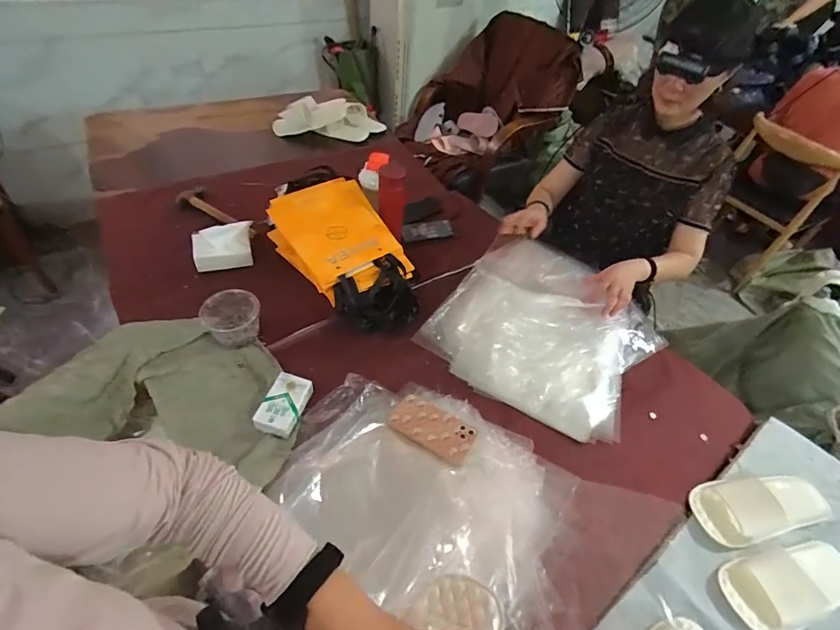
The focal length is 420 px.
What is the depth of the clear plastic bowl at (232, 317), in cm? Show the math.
Endpoints: (197, 315), (259, 315)
Actual size ≈ 13.0 cm
Size in pixels = 259 - 197 = 62 px
Depth = focal length × actual size / size in pixels = 420 × 13.0 / 62 = 88.1 cm
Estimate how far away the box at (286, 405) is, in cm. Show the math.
Endpoints: (300, 377), (267, 433)
Actual size ≈ 12.5 cm
Size in pixels = √((300 - 267)² + (433 - 377)²) = 65 px
Depth = focal length × actual size / size in pixels = 420 × 12.5 / 65 = 80.8 cm
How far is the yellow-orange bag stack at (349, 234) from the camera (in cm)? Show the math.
Endpoints: (270, 200), (412, 276)
Actual size ≈ 38.7 cm
Size in pixels = √((412 - 270)² + (276 - 200)²) = 161 px
Depth = focal length × actual size / size in pixels = 420 × 38.7 / 161 = 101.0 cm
